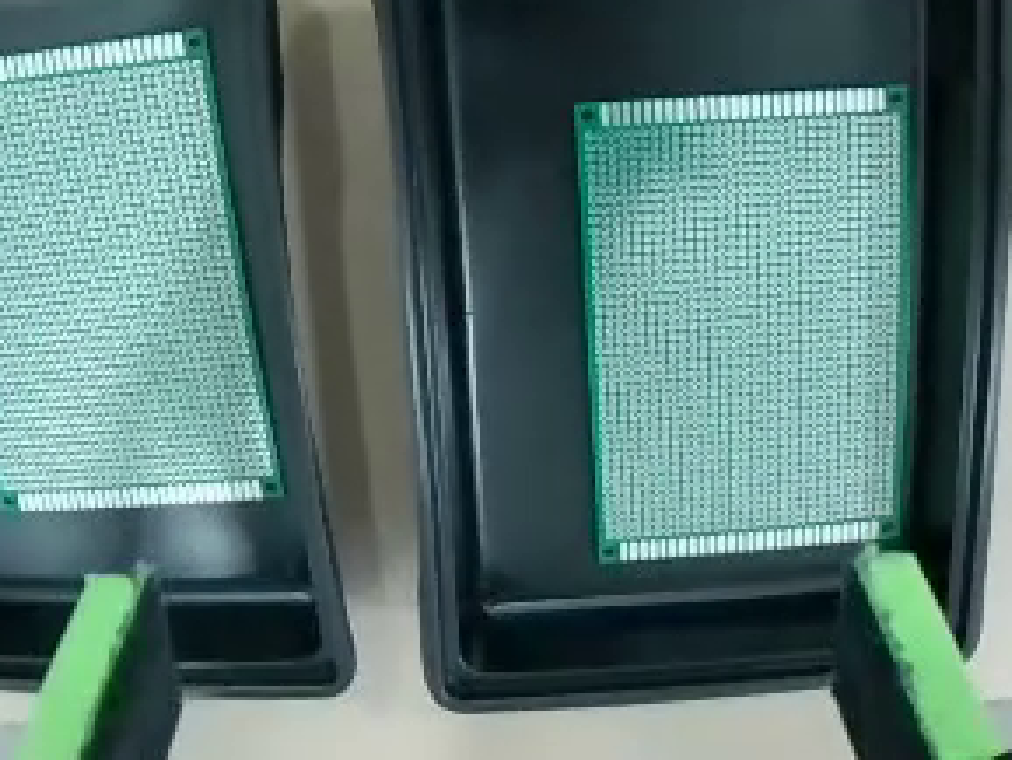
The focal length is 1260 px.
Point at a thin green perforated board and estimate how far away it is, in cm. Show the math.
Position in the image: (751, 257)
Opposite edges: (589, 332), (911, 316)
Size in the image = √((911 - 589)² + (332 - 316)²) = 322 px
Actual size ≈ 8.1 cm
Depth = focal length × actual size / size in the image = 1260 × 8.1 / 322 = 31.7 cm
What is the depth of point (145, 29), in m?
0.28
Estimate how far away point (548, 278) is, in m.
0.30
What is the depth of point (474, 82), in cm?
29.0
